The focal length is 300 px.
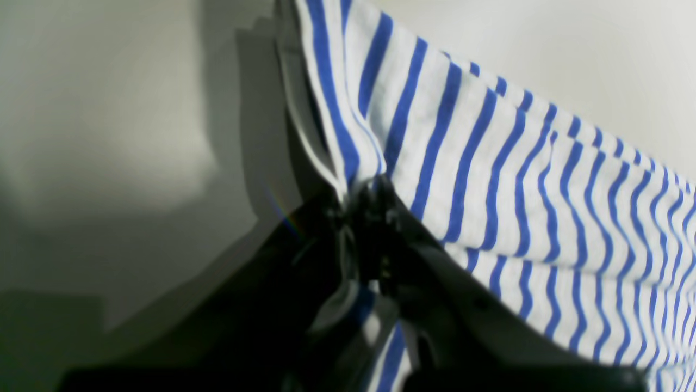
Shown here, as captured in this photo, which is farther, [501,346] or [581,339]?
[581,339]

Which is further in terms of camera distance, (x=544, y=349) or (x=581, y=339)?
(x=581, y=339)

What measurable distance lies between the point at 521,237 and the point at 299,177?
11.3 cm

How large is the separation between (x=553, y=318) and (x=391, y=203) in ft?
0.436

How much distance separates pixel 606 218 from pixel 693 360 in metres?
0.160

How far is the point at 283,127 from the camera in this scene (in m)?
0.117

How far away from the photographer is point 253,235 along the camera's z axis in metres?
0.115

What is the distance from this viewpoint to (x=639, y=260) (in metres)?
0.176

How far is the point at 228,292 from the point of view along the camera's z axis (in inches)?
2.53

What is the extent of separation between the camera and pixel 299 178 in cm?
12.0

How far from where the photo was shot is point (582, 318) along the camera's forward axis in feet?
0.548

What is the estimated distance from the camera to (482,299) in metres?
0.064

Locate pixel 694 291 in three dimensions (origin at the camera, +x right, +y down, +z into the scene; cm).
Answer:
(25.6, 6.9, 21.6)

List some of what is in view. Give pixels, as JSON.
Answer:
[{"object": "shirt", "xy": [516, 179]}]

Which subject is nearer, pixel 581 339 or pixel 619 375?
pixel 619 375

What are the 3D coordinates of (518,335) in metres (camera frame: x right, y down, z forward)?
(0.031, 0.026, 0.056)

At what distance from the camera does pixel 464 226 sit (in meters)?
0.136

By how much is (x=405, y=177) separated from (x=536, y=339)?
0.263 feet
